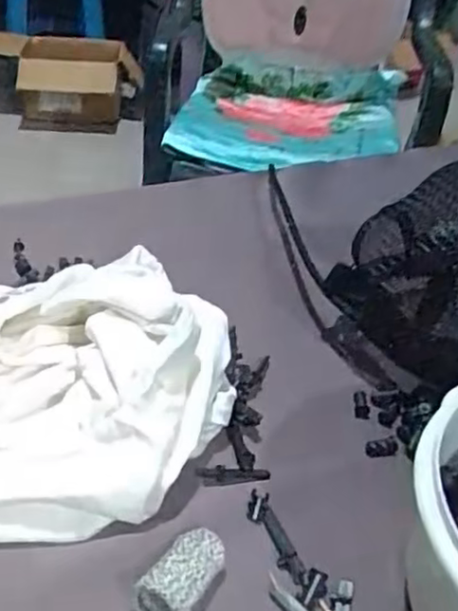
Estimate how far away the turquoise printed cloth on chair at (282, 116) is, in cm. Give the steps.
Endpoints: (163, 134), (400, 145)
Real size ≈ 39.1 cm
Apparent size = sqrt((400 - 163)^2 + (145 - 134)^2) = 237 px
Focal length ≈ 670 px
Distance from the camera = focal length * real size / apparent size = 670 * 39.1 / 237 = 110.5 cm
